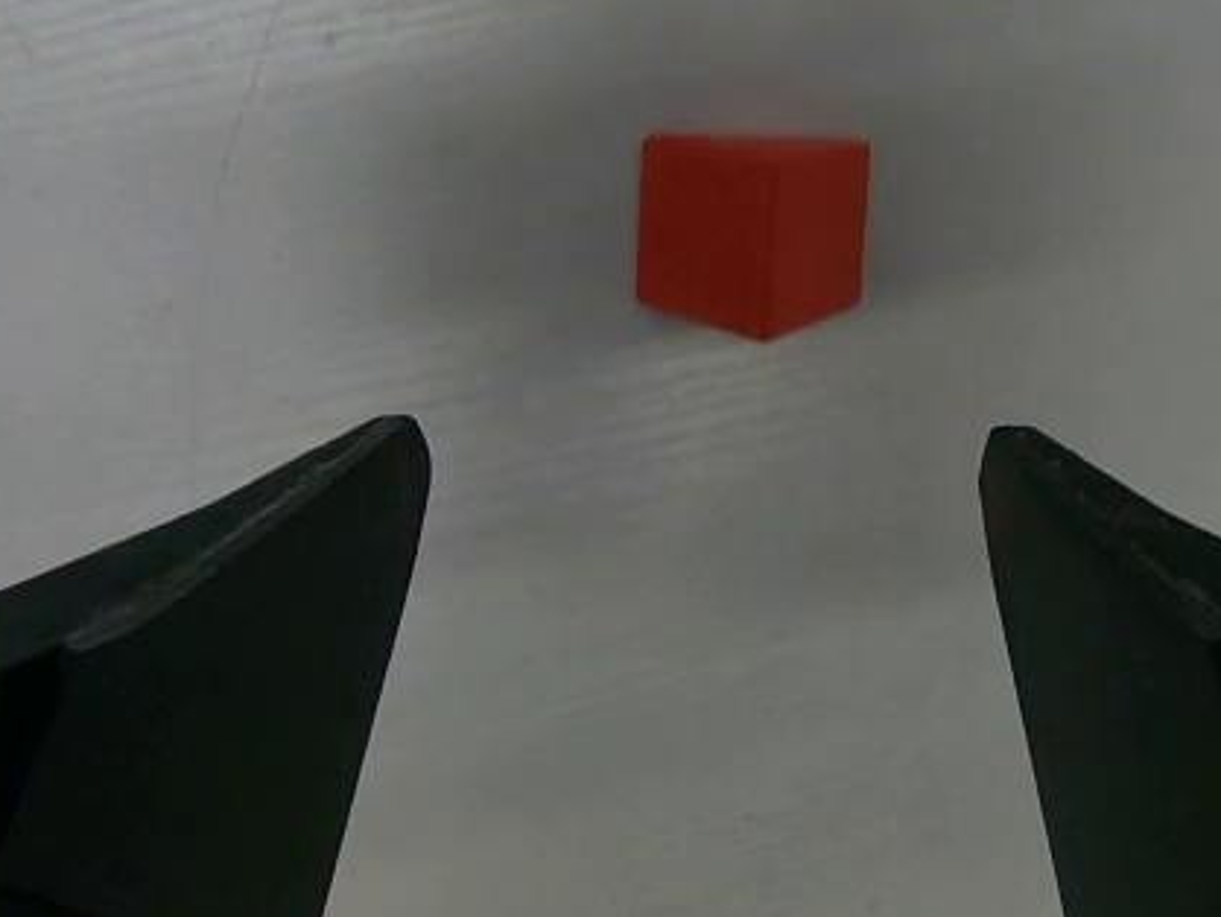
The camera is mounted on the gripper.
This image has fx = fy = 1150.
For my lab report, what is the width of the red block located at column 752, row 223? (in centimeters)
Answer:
Close to 3.7 cm.
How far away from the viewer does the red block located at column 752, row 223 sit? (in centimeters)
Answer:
Maybe 17.6 cm.
